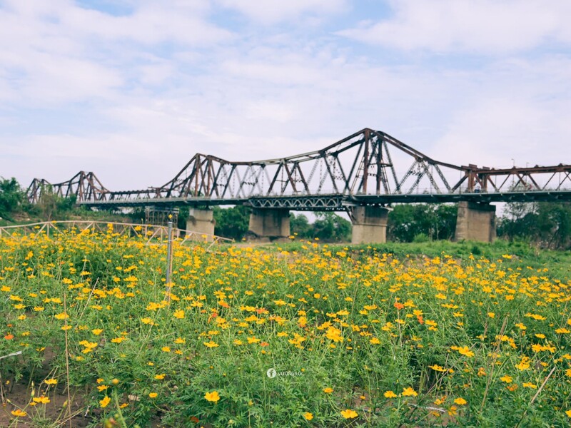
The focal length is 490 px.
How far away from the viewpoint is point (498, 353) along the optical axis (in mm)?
4723

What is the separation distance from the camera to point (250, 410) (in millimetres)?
3518

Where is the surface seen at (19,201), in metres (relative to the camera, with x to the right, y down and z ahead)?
(-34.50, -1.62, 64.00)

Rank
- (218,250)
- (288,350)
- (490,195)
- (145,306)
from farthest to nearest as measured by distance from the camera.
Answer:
1. (490,195)
2. (218,250)
3. (145,306)
4. (288,350)

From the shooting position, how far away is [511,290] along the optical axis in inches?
262

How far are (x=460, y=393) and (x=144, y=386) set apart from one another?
110 inches

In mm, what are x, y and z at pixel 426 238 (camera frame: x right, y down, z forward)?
(11261, 1967, 39406)

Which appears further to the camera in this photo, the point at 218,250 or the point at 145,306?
the point at 218,250

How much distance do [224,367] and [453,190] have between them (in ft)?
168

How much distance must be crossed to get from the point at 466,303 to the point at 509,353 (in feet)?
7.48

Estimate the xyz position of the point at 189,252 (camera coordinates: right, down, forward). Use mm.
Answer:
(-1863, 755, 9570)

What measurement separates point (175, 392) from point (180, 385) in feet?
0.35

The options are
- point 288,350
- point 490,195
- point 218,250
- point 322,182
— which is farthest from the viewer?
point 322,182

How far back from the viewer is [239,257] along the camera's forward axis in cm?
938

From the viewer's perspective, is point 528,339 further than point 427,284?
No

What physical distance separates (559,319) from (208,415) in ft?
16.0

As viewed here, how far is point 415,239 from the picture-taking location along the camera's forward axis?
39312mm

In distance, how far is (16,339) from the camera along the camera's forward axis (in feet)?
16.9

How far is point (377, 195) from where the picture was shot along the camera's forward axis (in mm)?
56188

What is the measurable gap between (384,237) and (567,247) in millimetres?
24162

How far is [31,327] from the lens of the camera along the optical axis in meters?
5.21

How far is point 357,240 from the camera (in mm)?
54906

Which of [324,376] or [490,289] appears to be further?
[490,289]
